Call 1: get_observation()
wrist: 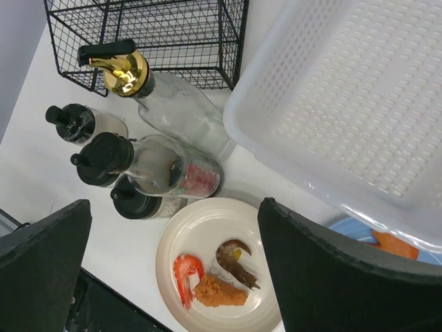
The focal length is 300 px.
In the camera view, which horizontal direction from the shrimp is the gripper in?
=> left
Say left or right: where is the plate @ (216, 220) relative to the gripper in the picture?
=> right
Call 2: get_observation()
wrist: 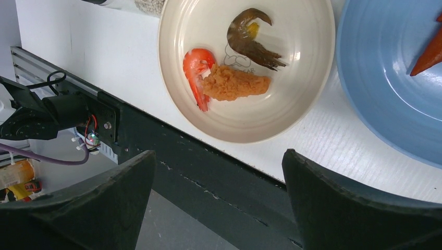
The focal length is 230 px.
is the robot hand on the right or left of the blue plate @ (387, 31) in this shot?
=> left
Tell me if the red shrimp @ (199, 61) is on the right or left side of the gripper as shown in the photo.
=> left
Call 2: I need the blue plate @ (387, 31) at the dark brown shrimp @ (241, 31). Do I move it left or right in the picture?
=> left
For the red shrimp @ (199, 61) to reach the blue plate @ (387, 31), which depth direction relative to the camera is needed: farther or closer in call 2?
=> closer
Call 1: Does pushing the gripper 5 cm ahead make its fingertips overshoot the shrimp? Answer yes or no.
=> no
